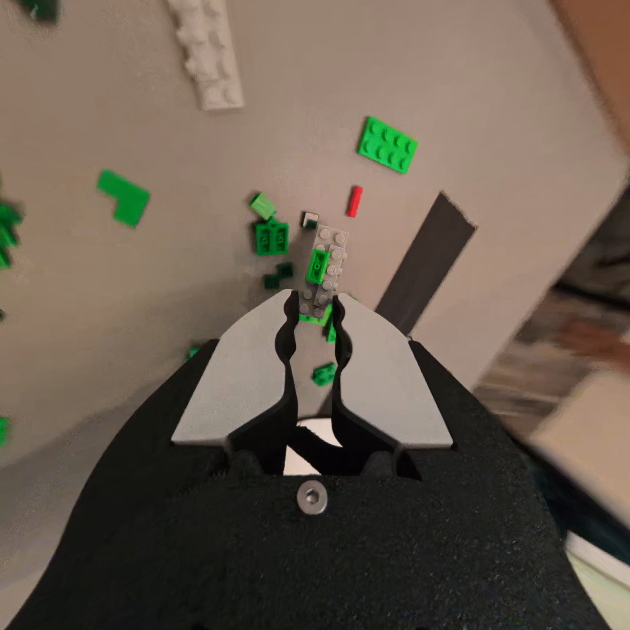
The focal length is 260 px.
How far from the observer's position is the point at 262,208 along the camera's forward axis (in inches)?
4.84

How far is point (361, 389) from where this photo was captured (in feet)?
0.25

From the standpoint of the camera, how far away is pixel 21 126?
90mm

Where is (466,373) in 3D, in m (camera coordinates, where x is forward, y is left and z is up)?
(0.282, -0.161, -0.062)

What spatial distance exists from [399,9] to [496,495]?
178mm

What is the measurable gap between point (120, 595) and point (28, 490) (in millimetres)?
187

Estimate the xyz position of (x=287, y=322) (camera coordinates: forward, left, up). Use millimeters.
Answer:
(102, 11, -3)

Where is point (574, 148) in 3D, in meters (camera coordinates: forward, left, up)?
(0.188, -0.184, 0.119)

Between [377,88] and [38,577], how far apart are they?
0.37 meters

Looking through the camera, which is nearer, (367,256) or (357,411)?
(357,411)

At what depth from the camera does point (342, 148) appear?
0.13 m

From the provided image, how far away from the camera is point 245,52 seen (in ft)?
0.34

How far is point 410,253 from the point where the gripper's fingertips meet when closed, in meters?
0.08

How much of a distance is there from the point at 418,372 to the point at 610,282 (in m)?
2.65

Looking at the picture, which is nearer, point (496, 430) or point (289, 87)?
point (496, 430)

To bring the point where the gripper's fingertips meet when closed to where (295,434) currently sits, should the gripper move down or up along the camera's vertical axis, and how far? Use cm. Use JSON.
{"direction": "down", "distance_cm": 9.4}

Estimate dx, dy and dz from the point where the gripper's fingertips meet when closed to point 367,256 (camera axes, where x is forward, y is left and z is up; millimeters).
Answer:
(23, -33, 27)

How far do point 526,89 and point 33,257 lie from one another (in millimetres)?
264

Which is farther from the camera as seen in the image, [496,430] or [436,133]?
[436,133]

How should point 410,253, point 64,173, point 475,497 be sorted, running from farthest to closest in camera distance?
point 410,253 → point 64,173 → point 475,497

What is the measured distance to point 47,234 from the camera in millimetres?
105

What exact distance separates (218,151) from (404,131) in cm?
9.6

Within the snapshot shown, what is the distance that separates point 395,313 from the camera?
0.655 ft

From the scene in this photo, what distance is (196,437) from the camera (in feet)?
0.21

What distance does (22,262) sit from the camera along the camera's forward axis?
10.6 centimetres

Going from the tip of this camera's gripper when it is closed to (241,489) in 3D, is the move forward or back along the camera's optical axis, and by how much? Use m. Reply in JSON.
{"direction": "back", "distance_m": 0.093}

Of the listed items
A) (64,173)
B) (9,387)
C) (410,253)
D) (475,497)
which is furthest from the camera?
(410,253)
